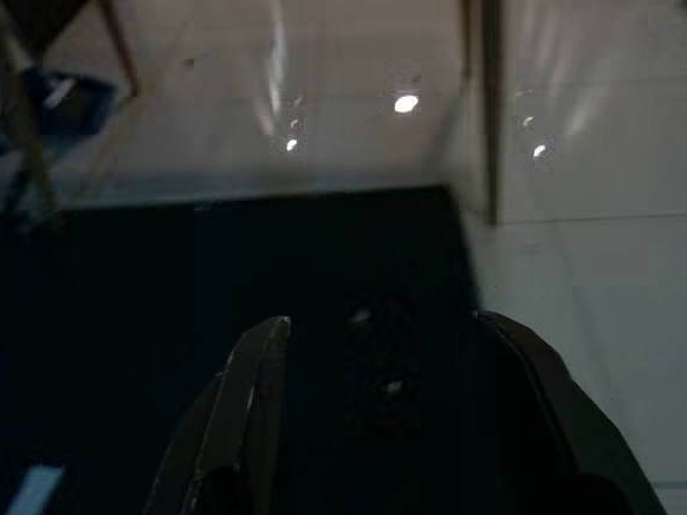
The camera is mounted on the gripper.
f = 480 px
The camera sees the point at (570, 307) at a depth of 919 millimeters.
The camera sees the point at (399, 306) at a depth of 944 millimeters.
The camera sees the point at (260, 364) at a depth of 84 millimeters.
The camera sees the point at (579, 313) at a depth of 908 millimeters.
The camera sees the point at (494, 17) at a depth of 810 millimeters.
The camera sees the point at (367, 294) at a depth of 967 millimeters.
